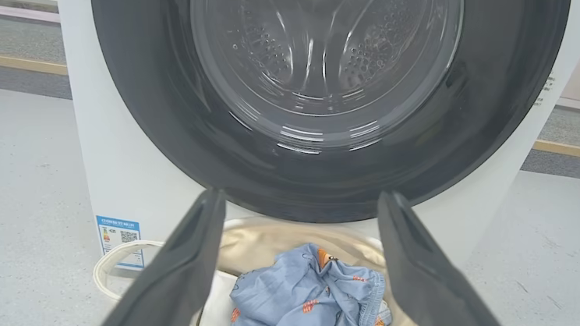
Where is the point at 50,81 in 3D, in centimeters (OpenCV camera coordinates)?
(-70.9, -24.1, 116.9)

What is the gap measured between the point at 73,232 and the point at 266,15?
23.75 inches

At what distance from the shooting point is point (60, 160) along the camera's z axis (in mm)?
975

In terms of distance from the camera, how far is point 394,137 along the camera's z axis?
496mm

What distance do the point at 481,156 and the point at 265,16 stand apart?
0.312 meters

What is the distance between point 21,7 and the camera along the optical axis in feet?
4.068

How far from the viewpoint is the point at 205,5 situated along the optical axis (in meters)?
0.446

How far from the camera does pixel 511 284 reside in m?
0.809

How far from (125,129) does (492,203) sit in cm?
52.3

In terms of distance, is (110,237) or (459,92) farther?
(110,237)

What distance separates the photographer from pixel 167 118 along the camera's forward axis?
1.564 ft

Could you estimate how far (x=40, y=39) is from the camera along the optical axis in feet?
3.933

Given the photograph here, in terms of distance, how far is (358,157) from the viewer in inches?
19.98

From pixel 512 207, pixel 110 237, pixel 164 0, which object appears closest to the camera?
pixel 164 0

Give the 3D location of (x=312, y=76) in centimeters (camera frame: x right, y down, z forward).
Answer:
(3.0, -11.1, 50.0)

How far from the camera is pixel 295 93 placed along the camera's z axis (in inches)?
20.22

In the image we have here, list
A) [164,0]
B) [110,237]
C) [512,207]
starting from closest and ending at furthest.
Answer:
[164,0] < [110,237] < [512,207]

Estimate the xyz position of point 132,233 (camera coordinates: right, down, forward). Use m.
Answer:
(-0.253, 0.115, 0.635)

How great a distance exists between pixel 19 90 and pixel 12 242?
64.2 cm

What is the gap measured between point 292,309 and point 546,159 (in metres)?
1.144

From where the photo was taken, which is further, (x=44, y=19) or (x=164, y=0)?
(x=44, y=19)

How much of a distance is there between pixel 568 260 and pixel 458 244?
52.5 centimetres

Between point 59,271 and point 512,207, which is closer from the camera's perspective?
point 59,271
